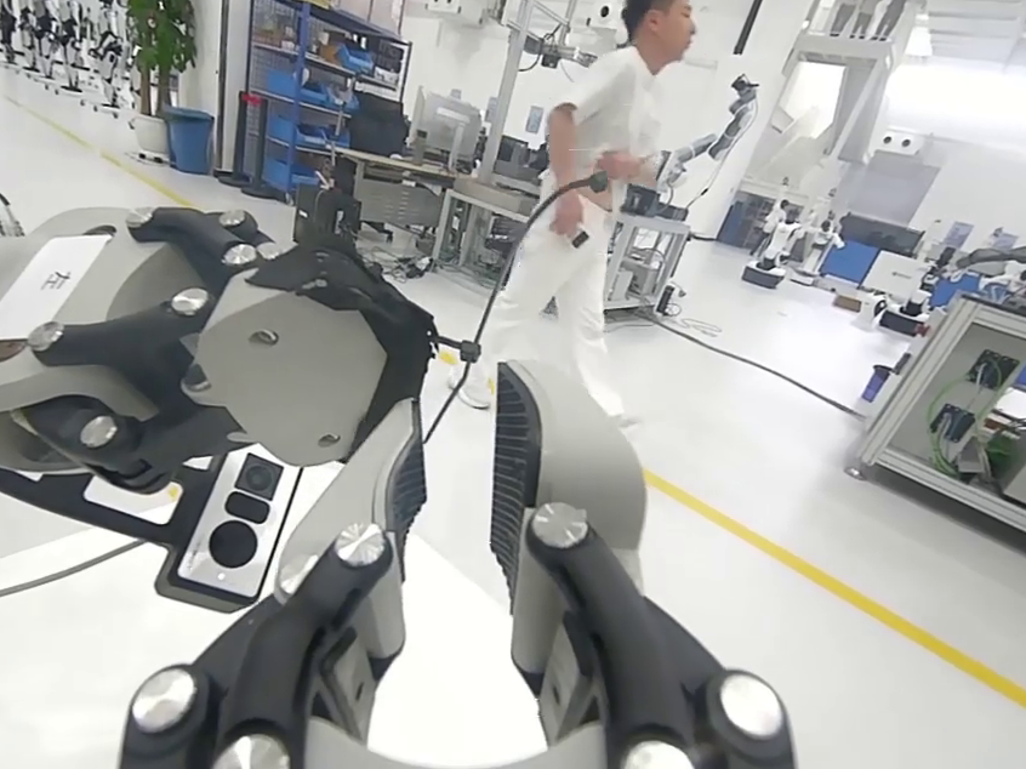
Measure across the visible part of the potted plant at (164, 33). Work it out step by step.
True size: about 51.1 cm
Edges: (130, 38), (195, 30)
Size in the image = sqrt((195 - 130)^2 + (38 - 30)^2) = 65 px
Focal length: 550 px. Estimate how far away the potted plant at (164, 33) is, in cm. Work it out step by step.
Distance = focal length * true size / size in the image = 550 * 51.1 / 65 = 432.4 cm
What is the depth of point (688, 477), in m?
2.238
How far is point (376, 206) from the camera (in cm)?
395.4
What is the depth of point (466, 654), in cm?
44.4
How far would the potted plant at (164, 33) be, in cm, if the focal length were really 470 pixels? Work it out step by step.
Distance = focal length * true size / size in the image = 470 * 51.1 / 65 = 369.5 cm
